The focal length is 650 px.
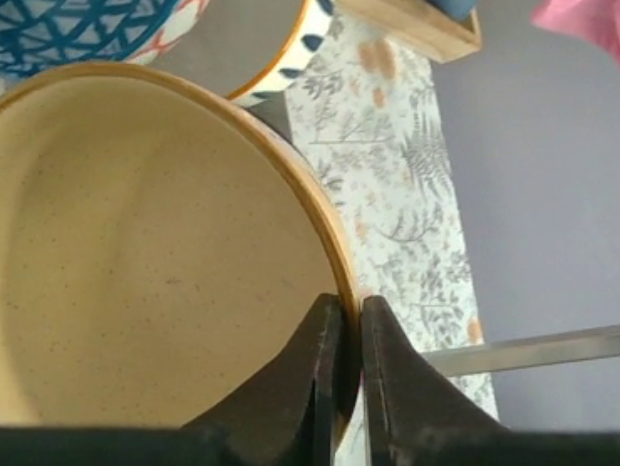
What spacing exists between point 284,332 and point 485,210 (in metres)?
0.64

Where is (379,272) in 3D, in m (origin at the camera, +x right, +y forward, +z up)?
(0.059, 0.549, -0.033)

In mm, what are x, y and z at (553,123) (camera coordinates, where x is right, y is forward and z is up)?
(275, 713, 124)

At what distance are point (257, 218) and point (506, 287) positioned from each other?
645 mm

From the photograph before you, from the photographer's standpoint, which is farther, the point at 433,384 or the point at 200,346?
the point at 200,346

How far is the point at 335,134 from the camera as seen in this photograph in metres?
0.53

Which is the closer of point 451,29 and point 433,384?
point 433,384

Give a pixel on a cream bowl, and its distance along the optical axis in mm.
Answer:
(126, 245), 175 mm

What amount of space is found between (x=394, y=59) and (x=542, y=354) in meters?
0.44

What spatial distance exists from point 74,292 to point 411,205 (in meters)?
0.48

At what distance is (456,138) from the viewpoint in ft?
2.54

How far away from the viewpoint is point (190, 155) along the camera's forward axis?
0.513 feet

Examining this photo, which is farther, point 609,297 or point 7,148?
point 609,297

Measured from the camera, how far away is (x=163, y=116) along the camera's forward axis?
15.2 cm

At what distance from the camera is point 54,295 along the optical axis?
0.585 feet

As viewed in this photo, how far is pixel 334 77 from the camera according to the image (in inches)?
21.58

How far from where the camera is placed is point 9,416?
17.8 cm

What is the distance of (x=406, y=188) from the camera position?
62.2 centimetres
